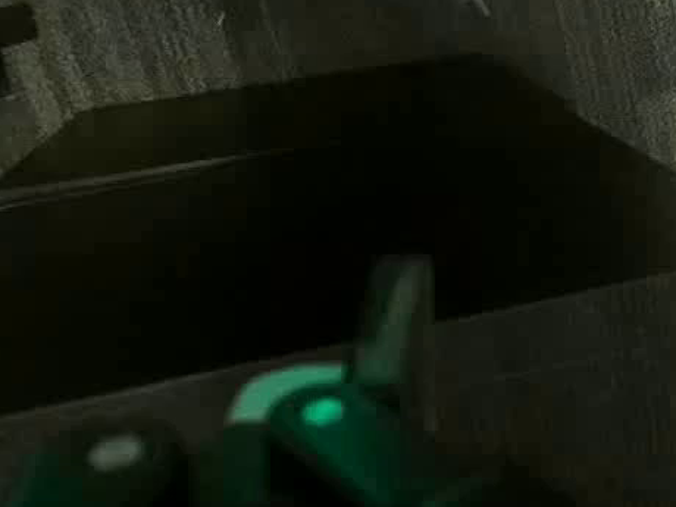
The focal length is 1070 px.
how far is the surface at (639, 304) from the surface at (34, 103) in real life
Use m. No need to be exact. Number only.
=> 1.0
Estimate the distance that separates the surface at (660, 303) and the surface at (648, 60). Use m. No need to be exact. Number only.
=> 1.0
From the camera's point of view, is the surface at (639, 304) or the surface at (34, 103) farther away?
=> surface at (34, 103)
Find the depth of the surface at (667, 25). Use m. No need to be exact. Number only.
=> 1.3
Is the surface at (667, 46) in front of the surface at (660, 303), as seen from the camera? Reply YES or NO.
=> NO
